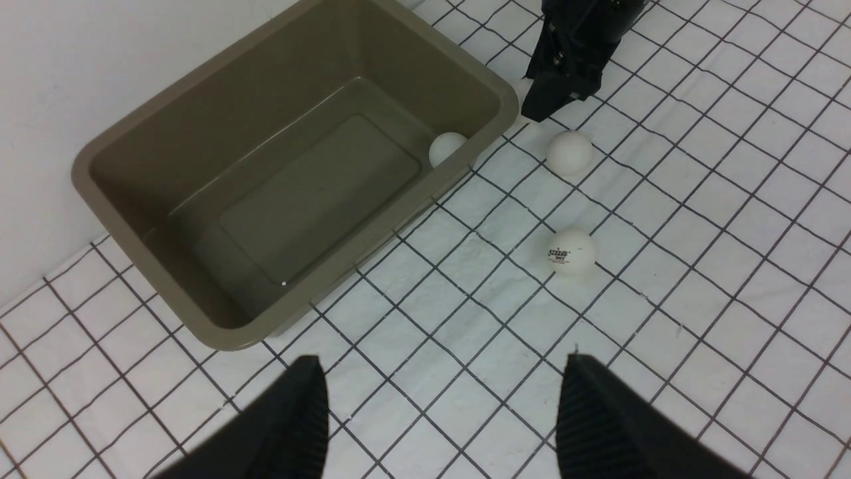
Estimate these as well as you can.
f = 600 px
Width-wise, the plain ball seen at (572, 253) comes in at 3.8 centimeters.
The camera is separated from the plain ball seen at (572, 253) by 47.4 centimeters.
